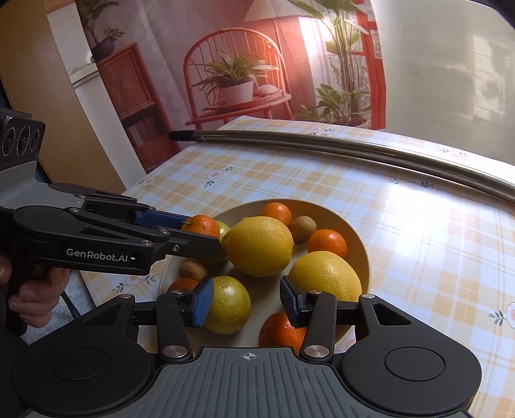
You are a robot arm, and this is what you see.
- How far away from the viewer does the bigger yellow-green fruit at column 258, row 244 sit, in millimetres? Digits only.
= 200
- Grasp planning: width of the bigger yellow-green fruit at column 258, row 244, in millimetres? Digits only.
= 60
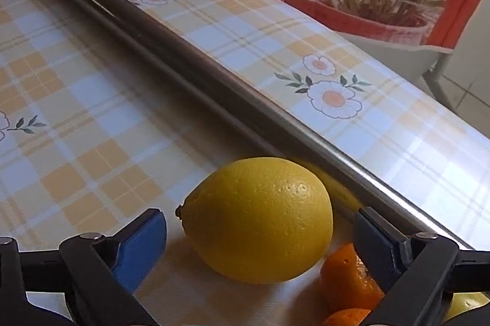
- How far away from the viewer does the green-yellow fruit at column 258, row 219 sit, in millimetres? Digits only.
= 145
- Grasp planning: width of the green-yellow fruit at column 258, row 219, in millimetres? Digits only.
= 56
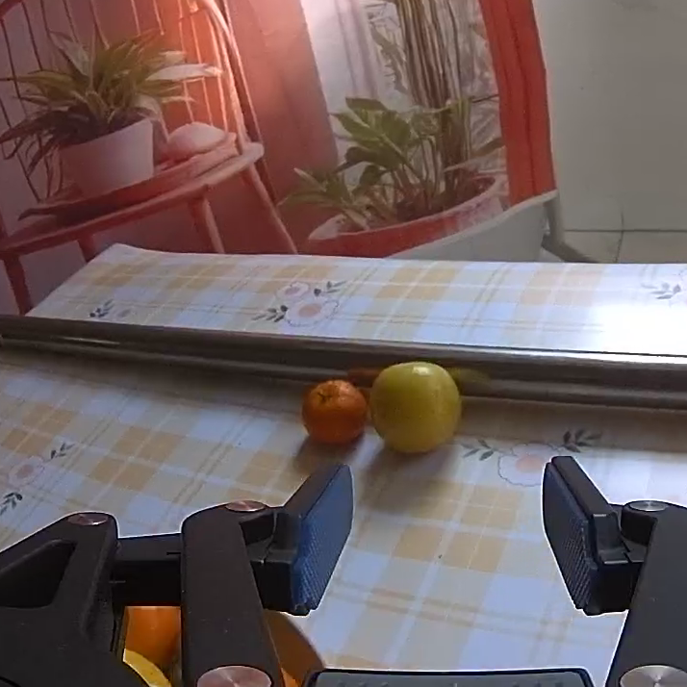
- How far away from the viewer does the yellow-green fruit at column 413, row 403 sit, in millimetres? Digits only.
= 347
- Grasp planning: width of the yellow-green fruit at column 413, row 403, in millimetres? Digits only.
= 45
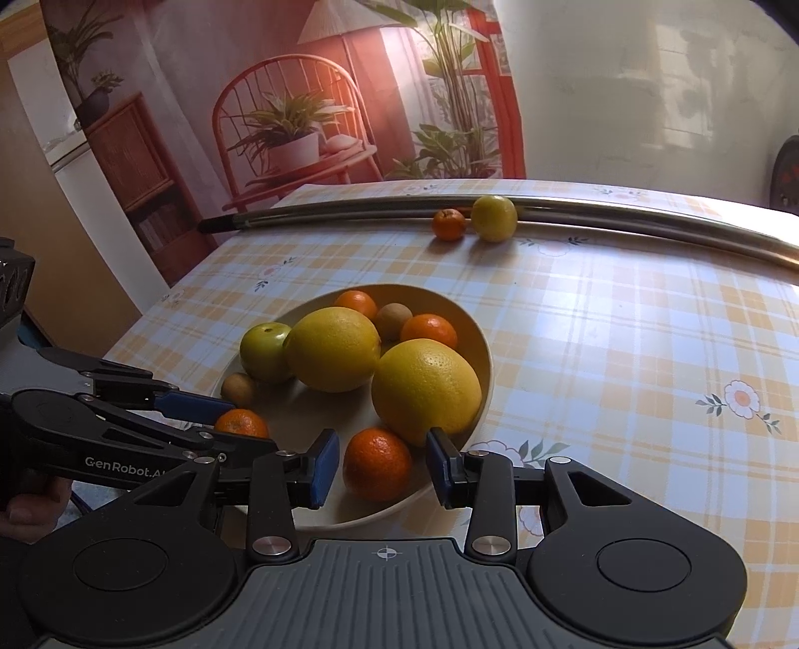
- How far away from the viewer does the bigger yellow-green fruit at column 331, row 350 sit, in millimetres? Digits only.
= 226
